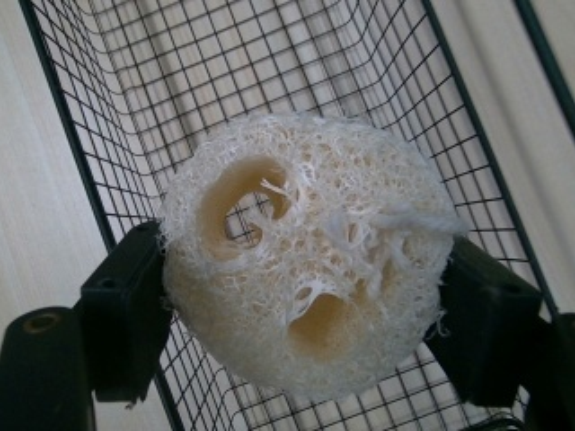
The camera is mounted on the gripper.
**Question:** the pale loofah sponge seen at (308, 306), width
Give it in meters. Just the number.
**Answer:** 0.060

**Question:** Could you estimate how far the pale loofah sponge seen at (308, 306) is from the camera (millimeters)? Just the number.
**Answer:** 77

